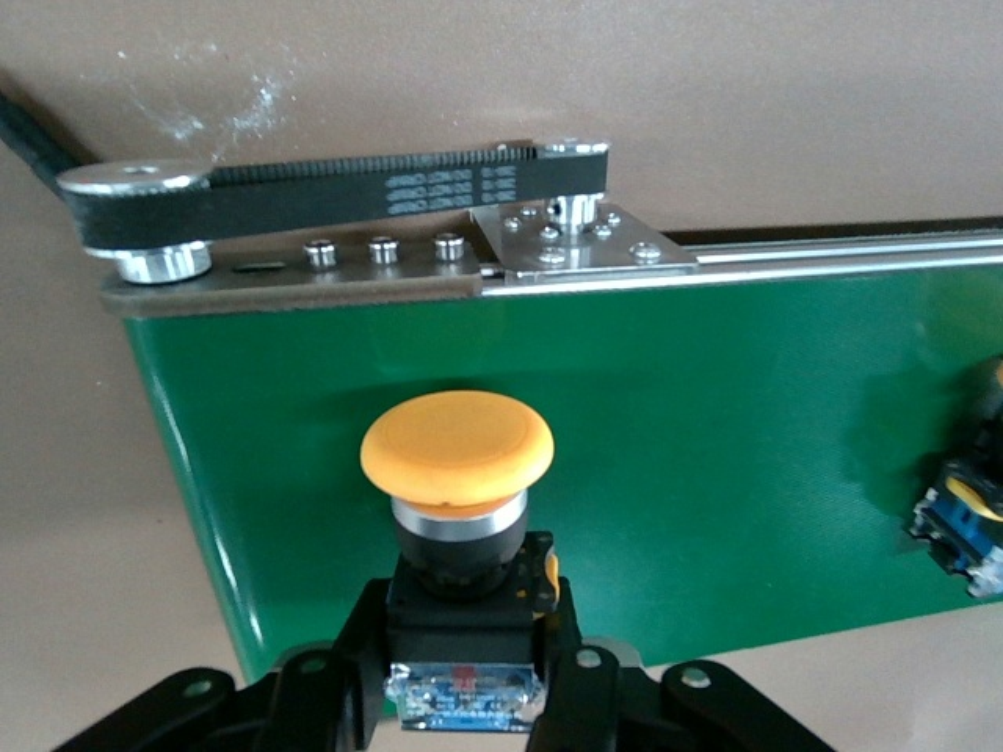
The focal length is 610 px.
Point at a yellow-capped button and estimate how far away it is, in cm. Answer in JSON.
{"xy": [447, 447], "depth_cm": 12.3}
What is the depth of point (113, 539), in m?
0.231
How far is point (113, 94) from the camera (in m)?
0.163
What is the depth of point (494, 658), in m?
0.132
